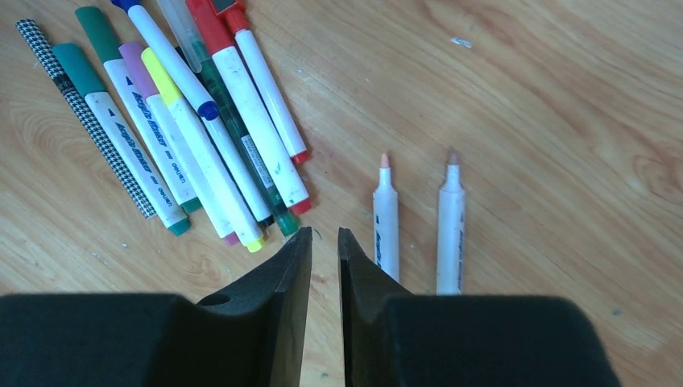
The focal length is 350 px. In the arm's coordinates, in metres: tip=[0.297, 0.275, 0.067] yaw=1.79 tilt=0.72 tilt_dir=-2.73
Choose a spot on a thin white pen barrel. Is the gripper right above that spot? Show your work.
Thin white pen barrel: at (250, 50)
Spot straight below the gripper: (341, 214)
Error right in the image ≈ -0.044 m
Error up in the image ≈ 0.085 m
Image right, in the arm's axes = (cos(yaw), sin(yaw)) = (cos(1.79), sin(1.79)) = (-0.217, 0.976)
Image up, in the arm's axes = (-sin(yaw), cos(yaw)) = (-0.976, -0.217)
Move = error right · image right + error up · image up = -0.044 · (-0.217, 0.976) + 0.085 · (-0.976, -0.217) = (-0.073, -0.061) m
Target = tip + move = (0.297, 0.275) + (-0.073, -0.061) = (0.224, 0.214) m
Distance to move = √((-0.073)² + (-0.061)²) = 0.095 m
Lined up (within 0.02 m)? 0.095 ≥ 0.02, so no
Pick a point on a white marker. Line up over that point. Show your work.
White marker: at (451, 193)
Spot straight below the gripper: (341, 214)
Error right in the image ≈ 0.056 m
Error up in the image ≈ 0.014 m
Image right, in the arm's axes = (cos(yaw), sin(yaw)) = (cos(1.79), sin(1.79)) = (-0.217, 0.976)
Image up, in the arm's axes = (-sin(yaw), cos(yaw)) = (-0.976, -0.217)
Move = error right · image right + error up · image up = 0.056 · (-0.217, 0.976) + 0.014 · (-0.976, -0.217) = (-0.026, 0.052) m
Target = tip + move = (0.297, 0.275) + (-0.026, 0.052) = (0.271, 0.327) m
Distance to move = √((-0.026)² + 0.052²) = 0.058 m
Lined up before moving (within 0.02 m)? 0.058 ≥ 0.02, so no
